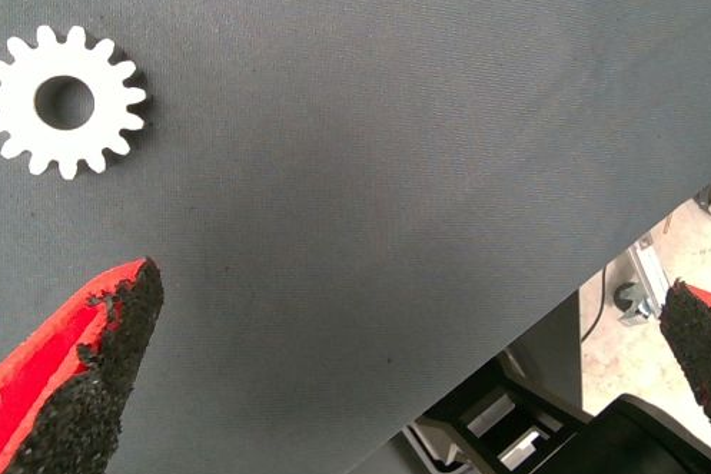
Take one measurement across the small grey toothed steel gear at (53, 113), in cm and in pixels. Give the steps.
Real size ≈ 3.3 cm
Endpoints: (30, 159), (88, 49)
Apparent size = √((88 - 30)² + (159 - 49)²) = 124 px
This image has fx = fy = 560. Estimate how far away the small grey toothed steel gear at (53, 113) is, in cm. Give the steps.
Depth = focal length × real size / apparent size = 560 × 3.3 / 124 = 14.9 cm
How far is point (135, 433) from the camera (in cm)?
18.3
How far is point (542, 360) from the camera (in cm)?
85.6
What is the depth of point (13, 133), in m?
0.145
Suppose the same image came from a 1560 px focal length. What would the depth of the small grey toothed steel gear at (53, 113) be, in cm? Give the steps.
Depth = focal length × real size / apparent size = 1560 × 3.3 / 124 = 41.5 cm
